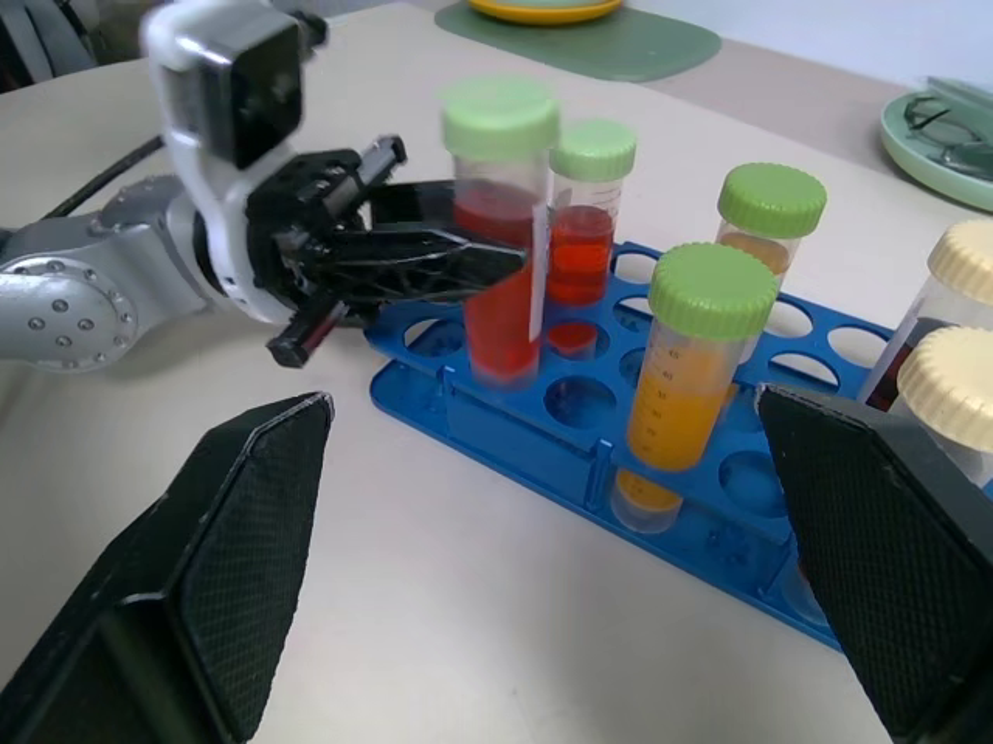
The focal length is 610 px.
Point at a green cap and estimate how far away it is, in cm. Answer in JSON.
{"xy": [770, 200], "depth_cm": 20.7}
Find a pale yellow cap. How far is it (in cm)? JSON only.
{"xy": [947, 378], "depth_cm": 14.4}
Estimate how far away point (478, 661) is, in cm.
20.9
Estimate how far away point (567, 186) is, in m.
0.24
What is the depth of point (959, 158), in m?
0.44
